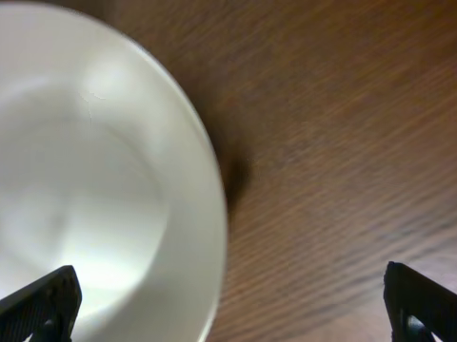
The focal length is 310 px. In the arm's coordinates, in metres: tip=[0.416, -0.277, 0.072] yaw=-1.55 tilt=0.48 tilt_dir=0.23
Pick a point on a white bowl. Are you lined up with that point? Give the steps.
White bowl: pixel (71, 175)
Where the gripper would land: (240, 238)
Error right in the image ≈ -0.102 m
Error up in the image ≈ 0.035 m
Image right, in the arm's axes = (cos(yaw), sin(yaw)) = (cos(-1.55), sin(-1.55)) = (0.021, -1.000)
Image up, in the arm's axes = (-sin(yaw), cos(yaw)) = (1.000, 0.021)
Move = error right × image right + error up × image up = -0.102 × (0.021, -1.000) + 0.035 × (1.000, 0.021) = (0.033, 0.103) m
Goal = tip + move = (0.416, -0.277) + (0.033, 0.103) = (0.449, -0.174) m
Length of the move = √(0.033² + 0.103²) = 0.108 m
Lined up (within 0.02 m)? 0.108 ≥ 0.02, so no
